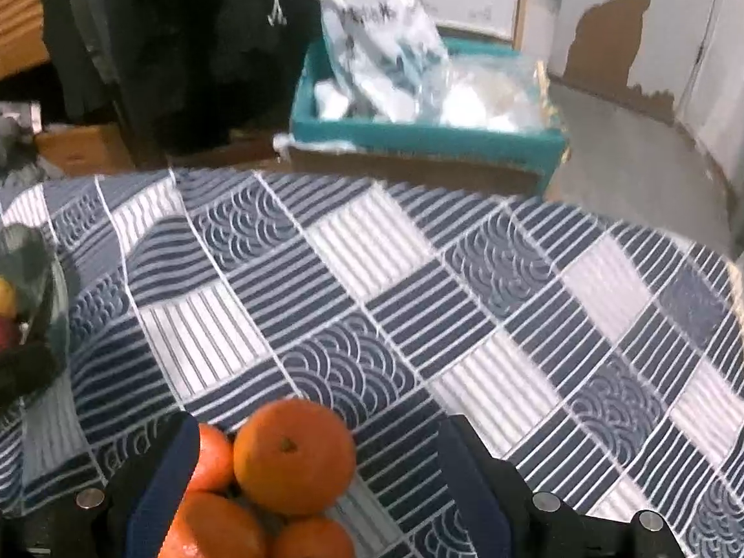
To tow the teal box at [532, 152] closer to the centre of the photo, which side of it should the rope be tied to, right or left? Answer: left
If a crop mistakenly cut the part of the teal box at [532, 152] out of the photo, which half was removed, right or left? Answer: right
